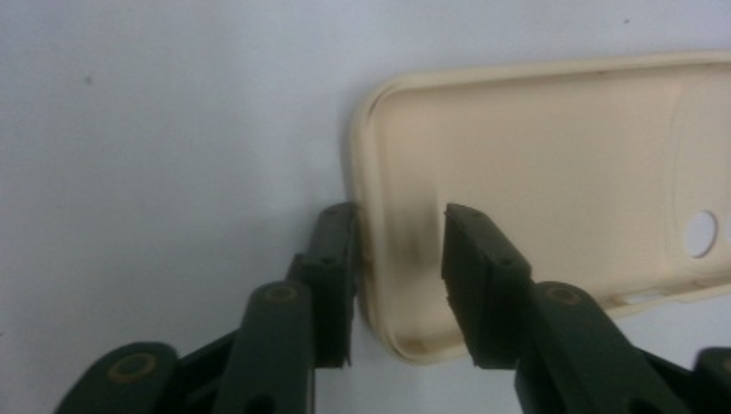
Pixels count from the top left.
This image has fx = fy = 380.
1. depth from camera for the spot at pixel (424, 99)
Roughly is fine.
109 millimeters
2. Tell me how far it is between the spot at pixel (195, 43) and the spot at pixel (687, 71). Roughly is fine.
157 millimeters
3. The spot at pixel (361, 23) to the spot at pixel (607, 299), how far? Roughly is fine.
127 millimeters
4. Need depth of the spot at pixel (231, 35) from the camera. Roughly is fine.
94 millimeters
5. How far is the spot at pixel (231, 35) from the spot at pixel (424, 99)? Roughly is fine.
54 millimeters
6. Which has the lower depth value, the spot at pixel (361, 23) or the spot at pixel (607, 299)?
The spot at pixel (361, 23)
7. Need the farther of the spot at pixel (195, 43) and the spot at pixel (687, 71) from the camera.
The spot at pixel (687, 71)
